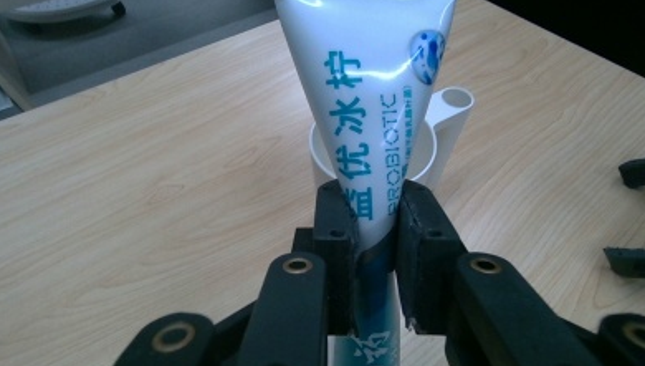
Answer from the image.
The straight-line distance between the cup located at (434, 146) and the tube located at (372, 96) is 14 centimeters.
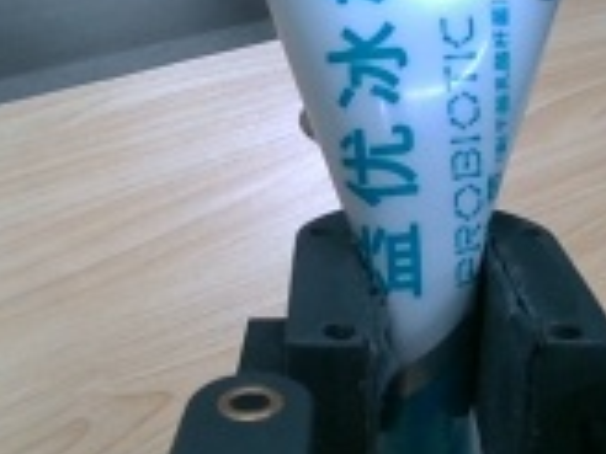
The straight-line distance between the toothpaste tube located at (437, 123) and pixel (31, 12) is 180 centimeters.
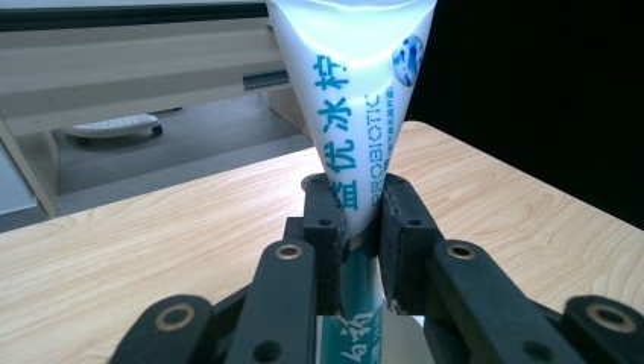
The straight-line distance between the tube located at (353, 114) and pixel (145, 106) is 134 centimeters.
